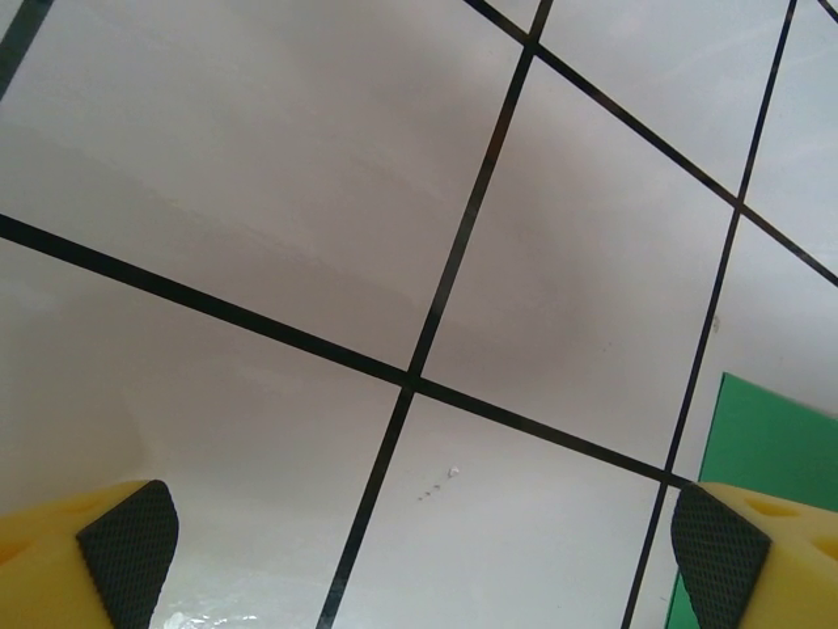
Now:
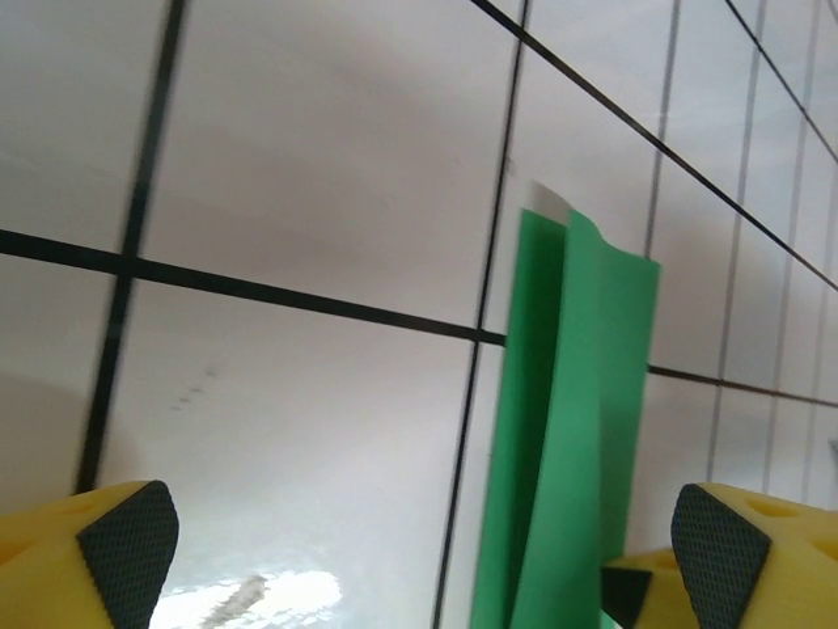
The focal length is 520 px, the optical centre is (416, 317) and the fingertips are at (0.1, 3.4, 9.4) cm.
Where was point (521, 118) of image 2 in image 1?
[730, 279]
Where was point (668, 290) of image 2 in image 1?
out of view
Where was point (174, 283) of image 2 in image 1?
[439, 399]
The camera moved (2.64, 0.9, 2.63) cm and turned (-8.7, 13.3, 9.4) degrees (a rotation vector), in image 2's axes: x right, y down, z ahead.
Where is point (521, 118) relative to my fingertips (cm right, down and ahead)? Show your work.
In image 1: (730, 279)
Lens distortion: small
Without the rotation = (730, 279) rotated by (8.7, -13.3, -9.4) degrees = (574, 168)
Shift in x = 574 - 521 = 53 px
Pixels from centre = 574 - 416 = 158 px
Depth = (focal length · move right - pixels from centre · move ahead) / shift = (520 · 2.64 - 158 · 2.63) / 53 = (1372.8 - 415.54) / 53 = 957.26 / 53 = 18.1 cm
Right of the camera = (x - centre x) · depth / focal length = (521 - 416) · 18.1 / 520 = 3.7 cm
Down from the camera = (y - centre y) · depth / focal length = (118 - 317) · 18.1 / 520 = -6.9 cm
From the fingertips = (right, down, depth) - fingertips = (3.7, -6.9, 18.1) - (0.1, 3.4, 9.4) = (3.6, -10.3, 8.7) cm
Is that point where the fingertips would close? no
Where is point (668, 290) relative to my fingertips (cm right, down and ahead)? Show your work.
In image 1: out of view, so can't triangulate
Depth by eye ≈ 24.4 cm
Right of the camera = (x - centre x) · depth / focal length = (668 - 416) · 24.4 / 520 = 11.8 cm
Down from the camera = (y - centre y) · depth / focal length = (290 - 317) · 24.4 / 520 = -1.3 cm
From the fingertips = (right, down, depth) - fingertips = (11.8, -1.3, 24.4) - (0.1, 3.4, 9.4) = (11.7, -4.7, 15.0) cm
Is that point where the fingertips would close? no
